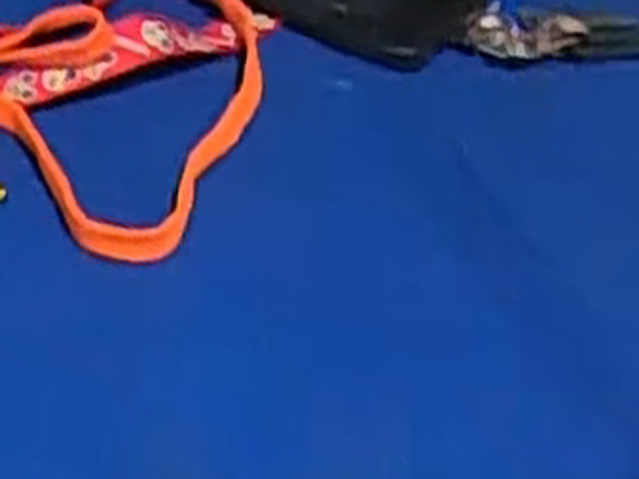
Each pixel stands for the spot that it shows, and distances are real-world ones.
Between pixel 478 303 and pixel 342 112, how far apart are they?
0.321ft

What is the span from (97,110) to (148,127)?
23mm

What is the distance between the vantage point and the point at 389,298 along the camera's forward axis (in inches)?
22.72

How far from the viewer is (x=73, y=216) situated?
49.7 centimetres

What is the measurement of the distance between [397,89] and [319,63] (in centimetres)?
3.5

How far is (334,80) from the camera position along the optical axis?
24.26 inches

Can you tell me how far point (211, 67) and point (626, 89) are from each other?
0.189m

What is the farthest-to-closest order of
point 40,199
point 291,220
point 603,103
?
point 603,103 → point 291,220 → point 40,199

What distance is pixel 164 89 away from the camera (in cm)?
58.5

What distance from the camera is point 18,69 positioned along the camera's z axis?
56.7 centimetres

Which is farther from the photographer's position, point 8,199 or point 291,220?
point 291,220

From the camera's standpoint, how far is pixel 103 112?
582mm

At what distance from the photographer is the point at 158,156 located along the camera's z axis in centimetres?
60.2

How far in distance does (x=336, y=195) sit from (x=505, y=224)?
0.072m

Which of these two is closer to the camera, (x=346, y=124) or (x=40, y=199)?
(x=40, y=199)

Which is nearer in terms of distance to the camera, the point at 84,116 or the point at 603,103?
the point at 84,116

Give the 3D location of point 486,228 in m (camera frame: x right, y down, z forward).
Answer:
(0.068, -0.005, 0.597)

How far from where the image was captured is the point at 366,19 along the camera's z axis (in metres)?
0.973

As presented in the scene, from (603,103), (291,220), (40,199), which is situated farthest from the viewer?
(603,103)

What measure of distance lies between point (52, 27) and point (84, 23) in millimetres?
13

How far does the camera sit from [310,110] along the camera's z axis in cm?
59.8

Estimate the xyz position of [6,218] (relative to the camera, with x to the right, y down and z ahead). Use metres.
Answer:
(-0.114, -0.008, 0.519)

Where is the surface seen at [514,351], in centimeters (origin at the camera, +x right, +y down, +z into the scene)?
(7.9, 4.5, 59.2)
